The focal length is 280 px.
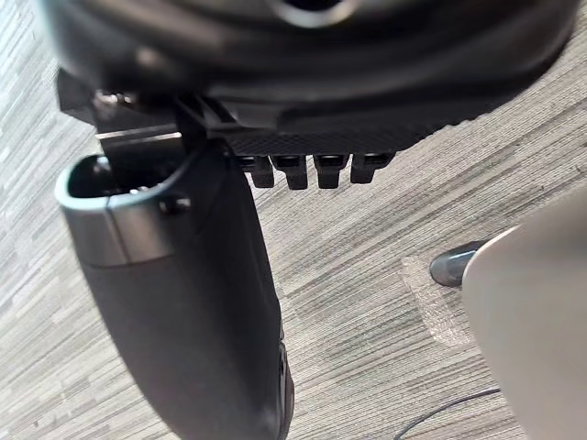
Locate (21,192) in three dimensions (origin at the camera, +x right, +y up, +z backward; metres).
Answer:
(-1.088, 0.122, -1.052)

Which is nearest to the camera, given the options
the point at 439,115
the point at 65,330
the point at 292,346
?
the point at 439,115

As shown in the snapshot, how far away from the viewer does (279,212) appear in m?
0.677

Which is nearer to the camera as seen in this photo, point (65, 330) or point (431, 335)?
point (431, 335)

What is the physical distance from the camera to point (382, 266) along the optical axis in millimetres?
595

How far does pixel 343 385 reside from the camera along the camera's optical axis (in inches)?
24.48

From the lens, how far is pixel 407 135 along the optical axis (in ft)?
0.229

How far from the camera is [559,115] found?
1.606ft

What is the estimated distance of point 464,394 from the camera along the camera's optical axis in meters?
0.542

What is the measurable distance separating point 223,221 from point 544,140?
0.653 metres

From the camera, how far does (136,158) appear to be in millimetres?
50

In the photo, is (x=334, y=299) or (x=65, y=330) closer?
(x=334, y=299)

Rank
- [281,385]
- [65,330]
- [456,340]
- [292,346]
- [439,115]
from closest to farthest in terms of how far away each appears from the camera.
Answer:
[439,115], [281,385], [456,340], [292,346], [65,330]

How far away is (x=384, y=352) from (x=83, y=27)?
667 millimetres

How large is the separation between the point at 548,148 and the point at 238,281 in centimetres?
65.0

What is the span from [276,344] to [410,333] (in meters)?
0.575

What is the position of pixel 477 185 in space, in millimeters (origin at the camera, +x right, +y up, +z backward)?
(338, 73, -532)

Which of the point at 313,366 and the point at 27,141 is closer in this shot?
the point at 313,366

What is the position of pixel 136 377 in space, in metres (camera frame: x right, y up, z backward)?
(-0.037, -0.034, -0.061)

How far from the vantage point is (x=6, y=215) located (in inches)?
42.76

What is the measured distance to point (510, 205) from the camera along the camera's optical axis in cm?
51.4

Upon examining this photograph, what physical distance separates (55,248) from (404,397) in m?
1.191

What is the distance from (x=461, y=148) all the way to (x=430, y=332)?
0.373 meters
